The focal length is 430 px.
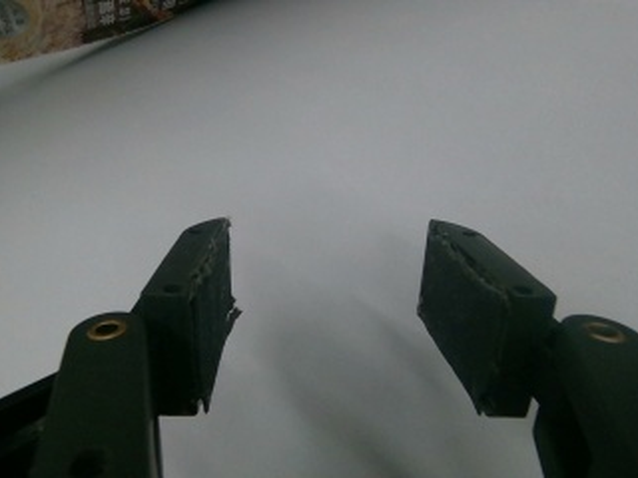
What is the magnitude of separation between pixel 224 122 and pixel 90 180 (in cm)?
5.8

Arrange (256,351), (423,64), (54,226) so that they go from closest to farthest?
(256,351) < (54,226) < (423,64)

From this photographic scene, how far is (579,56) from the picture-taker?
18.0 cm

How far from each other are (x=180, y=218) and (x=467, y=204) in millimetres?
97

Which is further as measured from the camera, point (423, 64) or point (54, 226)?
point (423, 64)

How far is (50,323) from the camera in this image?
0.427 feet

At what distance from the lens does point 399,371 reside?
113 millimetres

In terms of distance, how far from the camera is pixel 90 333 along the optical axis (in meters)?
0.065

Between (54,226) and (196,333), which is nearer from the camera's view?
(196,333)

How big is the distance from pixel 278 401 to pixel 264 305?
0.092ft

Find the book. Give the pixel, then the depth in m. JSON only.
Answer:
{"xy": [20, 30], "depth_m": 0.203}

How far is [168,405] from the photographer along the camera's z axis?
0.073 m

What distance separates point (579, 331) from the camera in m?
0.067

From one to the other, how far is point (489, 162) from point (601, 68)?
69mm

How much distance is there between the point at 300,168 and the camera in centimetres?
15.9

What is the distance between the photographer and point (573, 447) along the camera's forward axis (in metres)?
0.061

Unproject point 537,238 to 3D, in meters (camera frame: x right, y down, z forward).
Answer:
(0.064, 0.000, 0.132)

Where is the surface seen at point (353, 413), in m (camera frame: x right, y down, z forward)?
(0.008, 0.043, 0.108)
